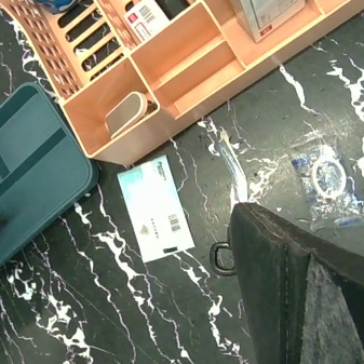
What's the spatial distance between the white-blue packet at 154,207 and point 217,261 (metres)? I get 0.085 m.
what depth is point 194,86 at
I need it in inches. The depth is 17.4 in.
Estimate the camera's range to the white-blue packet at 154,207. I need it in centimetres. Maybe 45.7 cm.
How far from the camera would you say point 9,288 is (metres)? Around 0.507 m.
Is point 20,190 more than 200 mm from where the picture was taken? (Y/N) Y
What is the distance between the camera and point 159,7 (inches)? About 17.8 in from the camera.
